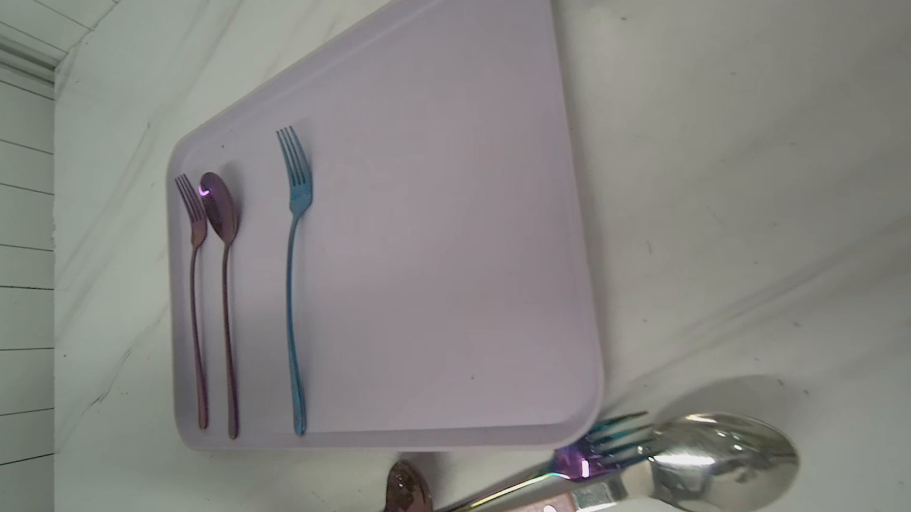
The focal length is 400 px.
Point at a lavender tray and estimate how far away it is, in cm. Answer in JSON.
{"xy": [438, 228], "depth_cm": 25.5}
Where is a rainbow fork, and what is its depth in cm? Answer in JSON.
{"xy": [574, 461], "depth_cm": 20.7}
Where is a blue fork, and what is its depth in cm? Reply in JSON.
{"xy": [299, 196], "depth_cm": 31.6}
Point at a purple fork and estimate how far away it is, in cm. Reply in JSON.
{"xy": [190, 196], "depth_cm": 38.7}
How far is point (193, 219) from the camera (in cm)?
38.6
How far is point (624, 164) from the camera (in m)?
0.205
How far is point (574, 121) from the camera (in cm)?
21.8
